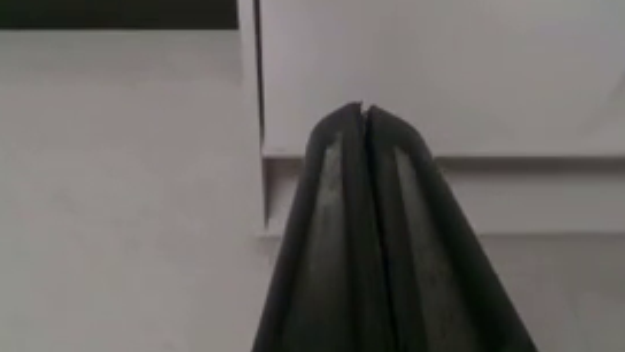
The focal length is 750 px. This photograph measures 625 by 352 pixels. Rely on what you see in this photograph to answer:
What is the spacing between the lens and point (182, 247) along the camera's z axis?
2.032ft

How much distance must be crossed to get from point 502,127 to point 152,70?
351 millimetres

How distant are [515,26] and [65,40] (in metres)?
0.466

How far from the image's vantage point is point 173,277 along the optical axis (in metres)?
0.604

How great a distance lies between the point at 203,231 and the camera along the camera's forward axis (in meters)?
0.628

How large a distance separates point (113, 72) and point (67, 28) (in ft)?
0.235

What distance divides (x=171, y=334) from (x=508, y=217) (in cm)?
29.3

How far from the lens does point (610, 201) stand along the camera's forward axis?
644 millimetres

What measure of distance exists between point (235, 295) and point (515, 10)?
0.313 m

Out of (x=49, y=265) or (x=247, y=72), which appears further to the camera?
(x=49, y=265)

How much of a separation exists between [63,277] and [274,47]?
29.0 centimetres

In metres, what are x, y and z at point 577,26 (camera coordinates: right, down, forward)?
(0.150, -0.086, 0.429)

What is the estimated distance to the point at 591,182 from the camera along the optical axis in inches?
25.40

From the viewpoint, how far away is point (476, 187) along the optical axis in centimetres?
63.6

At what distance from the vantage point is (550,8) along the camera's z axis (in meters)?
0.417

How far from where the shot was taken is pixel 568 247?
639 mm

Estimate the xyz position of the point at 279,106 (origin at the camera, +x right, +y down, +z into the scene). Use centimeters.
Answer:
(-2.3, -4.4, 47.7)

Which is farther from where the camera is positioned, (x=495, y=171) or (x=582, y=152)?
(x=495, y=171)

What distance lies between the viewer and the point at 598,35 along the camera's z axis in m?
0.437

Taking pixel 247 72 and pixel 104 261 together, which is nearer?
pixel 247 72

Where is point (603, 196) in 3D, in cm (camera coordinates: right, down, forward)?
(24.6, 1.7, 64.4)
